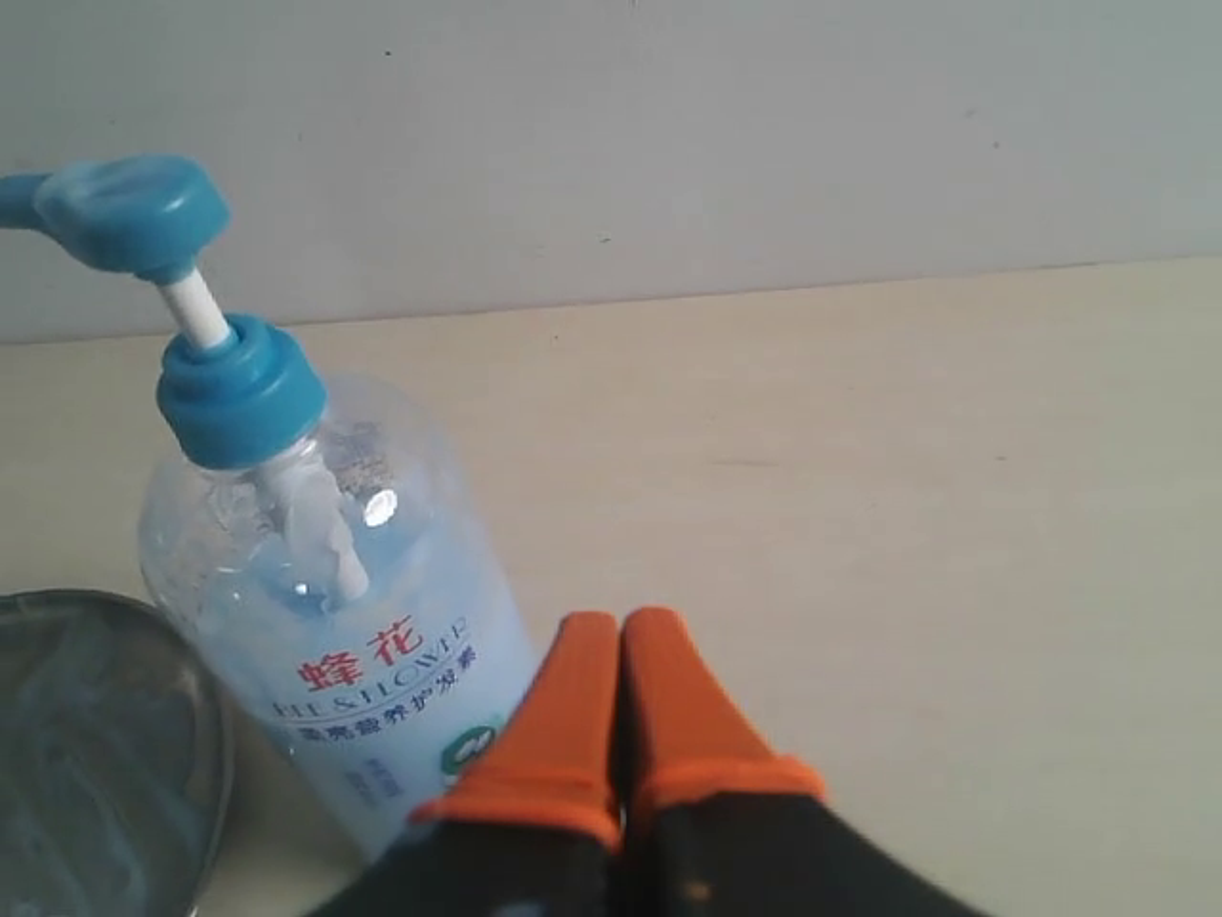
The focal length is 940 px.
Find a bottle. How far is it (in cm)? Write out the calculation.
Position in the image: (316, 553)
Endpoints: (140, 558), (357, 377)
Size in pixels = sqrt((357 - 140)**2 + (558 - 377)**2) = 283 px
Physical size ~ 7.1 cm
Distance from the camera = focal length * physical size / size in pixels = 940 * 7.1 / 283 = 23.6 cm
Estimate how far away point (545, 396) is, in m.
0.53
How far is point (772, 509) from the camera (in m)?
0.44
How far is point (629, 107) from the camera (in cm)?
49.3
